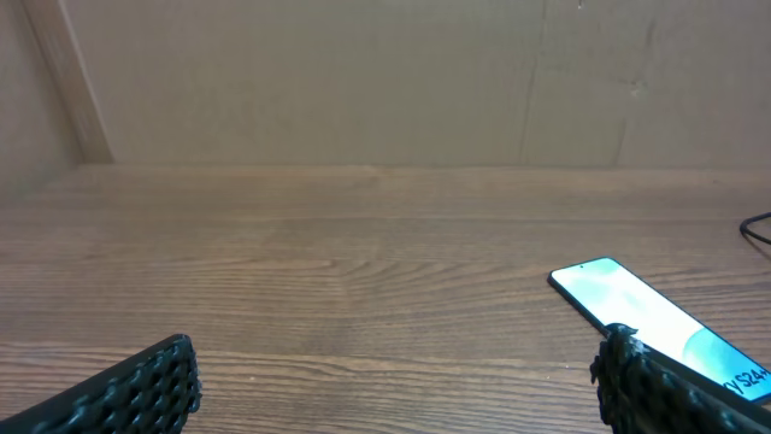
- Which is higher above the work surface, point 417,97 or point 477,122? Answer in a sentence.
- Of point 417,97 and point 477,122, point 417,97 is higher.
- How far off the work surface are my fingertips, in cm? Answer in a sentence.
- To bring its tips level with the work surface, the hand must descend 17.0 cm.
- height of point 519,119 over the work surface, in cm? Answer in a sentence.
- Relative to the work surface, the height of point 519,119 is 7.1 cm.
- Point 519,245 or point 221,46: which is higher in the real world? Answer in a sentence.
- Of point 519,245 and point 221,46, point 221,46 is higher.
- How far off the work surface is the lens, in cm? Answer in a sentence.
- The camera is 24.8 cm above the work surface.
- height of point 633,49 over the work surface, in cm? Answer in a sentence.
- Relative to the work surface, the height of point 633,49 is 16.6 cm.
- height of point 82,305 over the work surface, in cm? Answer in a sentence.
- Relative to the work surface, the height of point 82,305 is 0.0 cm.
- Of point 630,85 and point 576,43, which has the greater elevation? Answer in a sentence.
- Of point 630,85 and point 576,43, point 576,43 is higher.
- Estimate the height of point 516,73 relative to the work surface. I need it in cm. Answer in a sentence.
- Measured up from the work surface, point 516,73 is at 13.5 cm.
